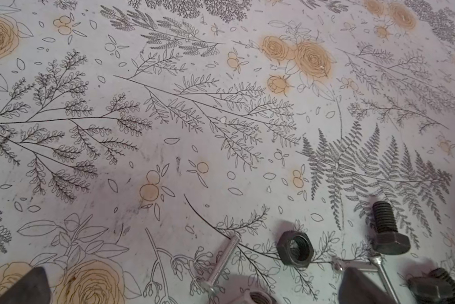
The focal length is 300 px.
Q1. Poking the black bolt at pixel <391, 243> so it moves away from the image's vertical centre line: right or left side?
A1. left

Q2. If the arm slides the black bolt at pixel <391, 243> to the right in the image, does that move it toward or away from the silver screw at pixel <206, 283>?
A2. away from

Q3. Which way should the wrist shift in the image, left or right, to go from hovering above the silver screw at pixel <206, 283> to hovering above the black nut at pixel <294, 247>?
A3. right

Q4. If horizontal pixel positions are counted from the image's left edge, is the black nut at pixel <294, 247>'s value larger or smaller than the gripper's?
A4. larger

